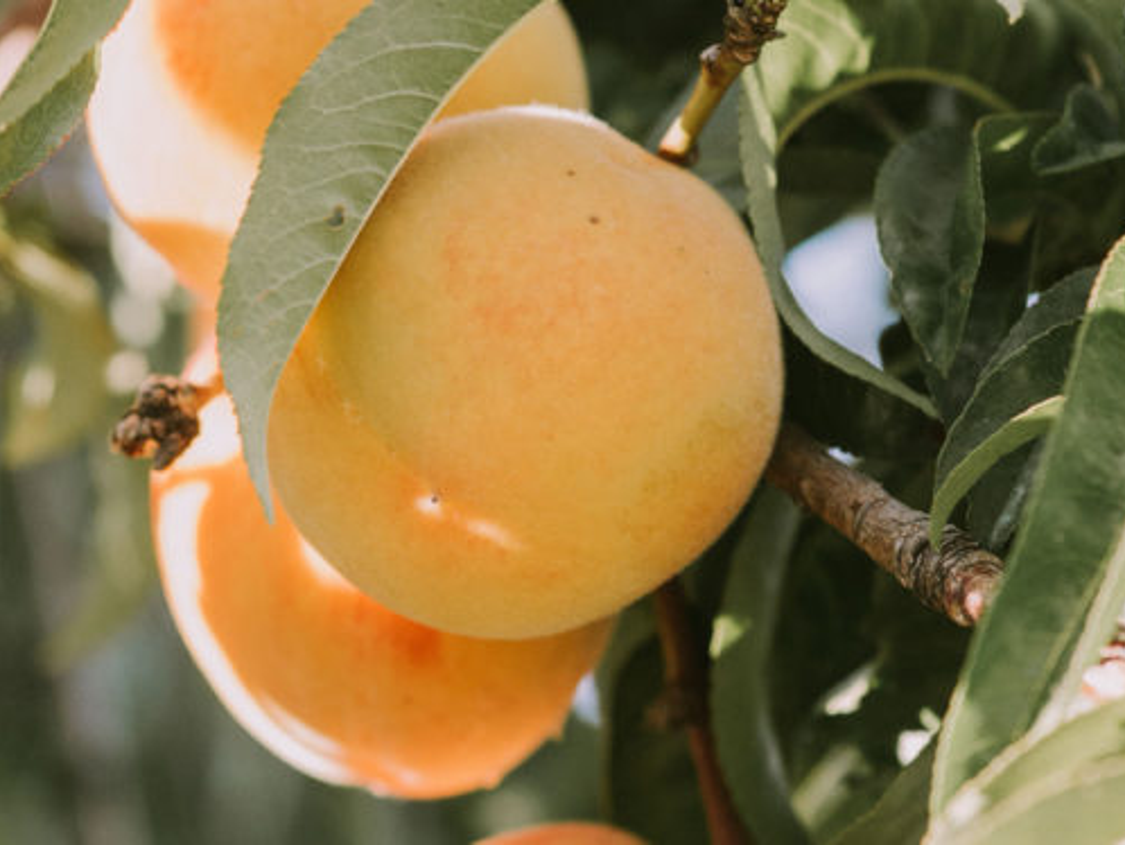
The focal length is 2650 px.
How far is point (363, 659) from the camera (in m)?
0.38
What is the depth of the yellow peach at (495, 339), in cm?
32.3
